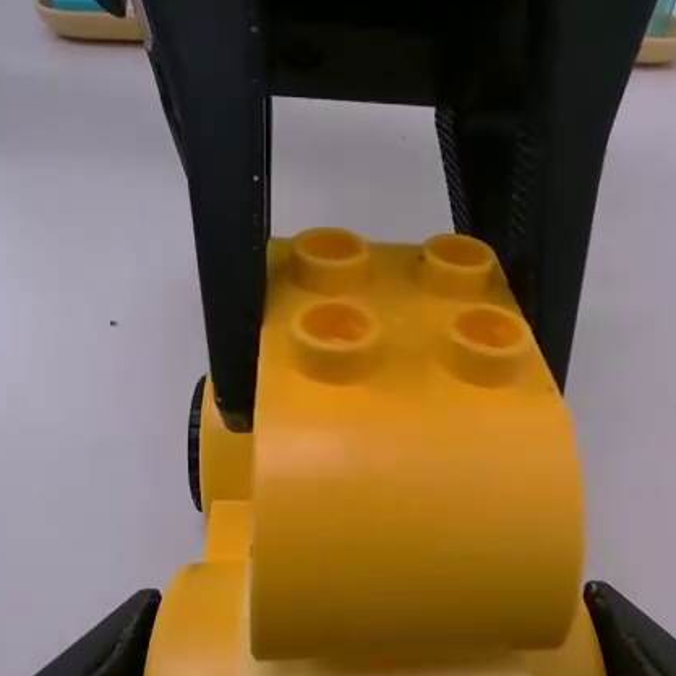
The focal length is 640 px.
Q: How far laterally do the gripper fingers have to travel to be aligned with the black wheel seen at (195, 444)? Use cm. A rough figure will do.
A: My estimate is 3 centimetres left.
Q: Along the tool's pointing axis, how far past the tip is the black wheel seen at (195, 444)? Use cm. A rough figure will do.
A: About 2 centimetres along the axis.
